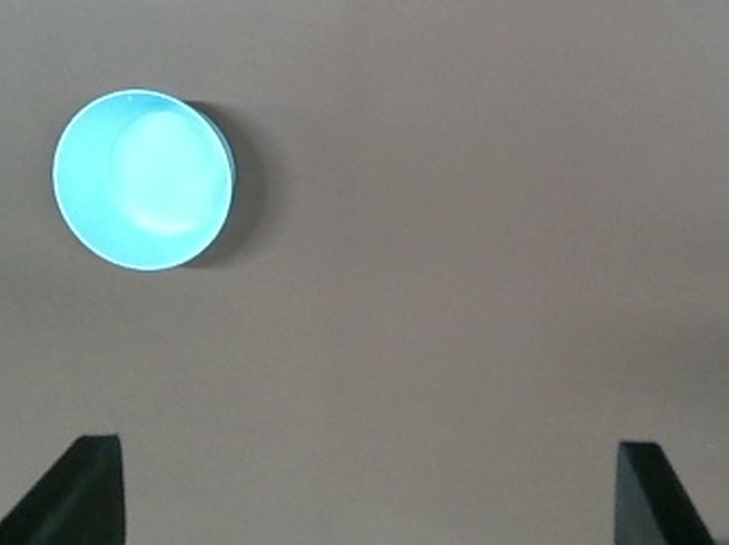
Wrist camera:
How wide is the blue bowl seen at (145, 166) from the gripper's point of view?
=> 11.5 cm.
